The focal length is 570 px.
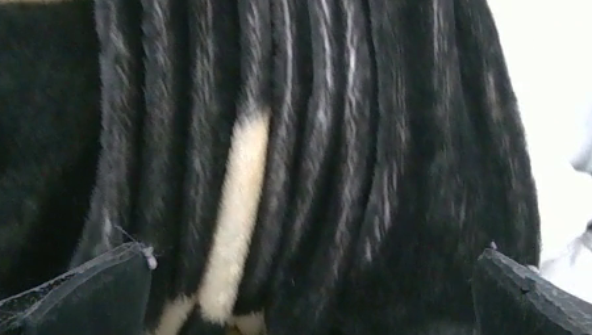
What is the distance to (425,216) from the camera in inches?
6.97

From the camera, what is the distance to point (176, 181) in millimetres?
155

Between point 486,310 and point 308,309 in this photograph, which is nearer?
point 486,310

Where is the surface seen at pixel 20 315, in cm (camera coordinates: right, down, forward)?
(-4.6, 2.5, 9.7)

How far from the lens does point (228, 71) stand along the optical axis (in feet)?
0.515

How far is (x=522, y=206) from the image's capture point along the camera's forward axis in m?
0.177

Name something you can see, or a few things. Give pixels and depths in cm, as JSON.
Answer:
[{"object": "ridged pillowcase", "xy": [301, 160], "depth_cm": 16.7}]

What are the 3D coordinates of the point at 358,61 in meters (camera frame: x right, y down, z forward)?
(0.018, -0.030, 0.163)

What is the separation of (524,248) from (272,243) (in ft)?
0.265

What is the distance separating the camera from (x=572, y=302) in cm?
9.9

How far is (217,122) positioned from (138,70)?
0.95 inches

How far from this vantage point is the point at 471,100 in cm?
17.1

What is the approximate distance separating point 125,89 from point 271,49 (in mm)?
40

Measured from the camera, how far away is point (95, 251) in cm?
15.5

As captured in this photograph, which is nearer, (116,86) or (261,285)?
(116,86)

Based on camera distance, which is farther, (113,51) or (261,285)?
(261,285)

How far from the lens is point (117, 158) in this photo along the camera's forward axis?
14.9 cm

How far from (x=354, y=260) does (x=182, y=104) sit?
74 mm
